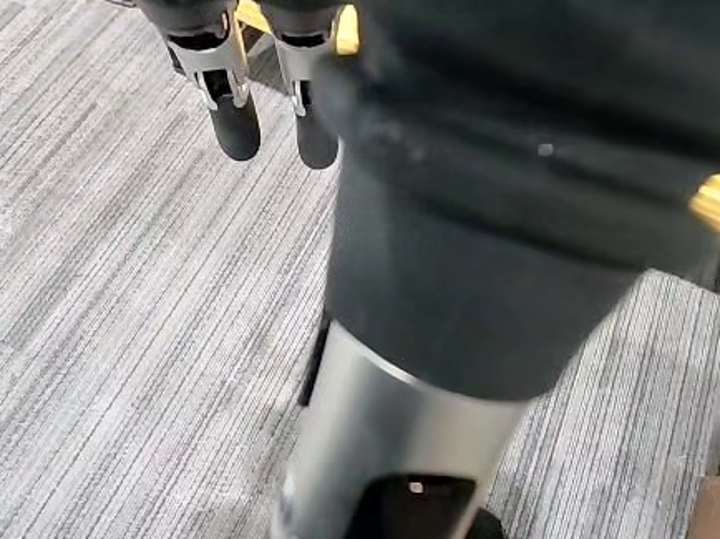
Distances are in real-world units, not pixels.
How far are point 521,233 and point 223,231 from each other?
2.023 ft

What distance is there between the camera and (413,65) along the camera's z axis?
2.27 inches

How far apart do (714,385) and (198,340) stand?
0.614m

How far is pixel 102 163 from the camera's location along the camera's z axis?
673 mm

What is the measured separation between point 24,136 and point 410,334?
2.608 feet

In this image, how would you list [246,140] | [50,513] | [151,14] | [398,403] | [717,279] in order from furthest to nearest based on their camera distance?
[717,279] > [50,513] > [246,140] > [151,14] > [398,403]

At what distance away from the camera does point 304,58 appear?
128 millimetres

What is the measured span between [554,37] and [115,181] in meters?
0.710

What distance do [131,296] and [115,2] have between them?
19.69 inches

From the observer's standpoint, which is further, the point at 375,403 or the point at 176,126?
the point at 176,126

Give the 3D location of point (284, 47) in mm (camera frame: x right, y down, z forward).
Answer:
(-20, -58, 127)

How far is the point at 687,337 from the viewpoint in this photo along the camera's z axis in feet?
2.031

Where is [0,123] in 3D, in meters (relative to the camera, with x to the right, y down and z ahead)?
(-0.497, -0.203, 0.691)

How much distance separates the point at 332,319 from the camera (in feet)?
0.261

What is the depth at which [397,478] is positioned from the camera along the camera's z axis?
8.2 cm

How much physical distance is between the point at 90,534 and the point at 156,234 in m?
0.331

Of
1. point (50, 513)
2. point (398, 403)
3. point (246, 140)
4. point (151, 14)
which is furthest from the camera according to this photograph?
point (50, 513)

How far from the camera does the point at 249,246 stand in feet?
2.093

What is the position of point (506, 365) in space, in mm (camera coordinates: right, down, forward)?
(20, 13, 69)

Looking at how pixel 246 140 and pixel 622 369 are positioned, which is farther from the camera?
pixel 622 369

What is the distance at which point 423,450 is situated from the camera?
0.256 ft

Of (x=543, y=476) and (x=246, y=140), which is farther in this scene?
(x=543, y=476)

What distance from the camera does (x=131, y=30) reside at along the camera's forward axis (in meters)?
0.754
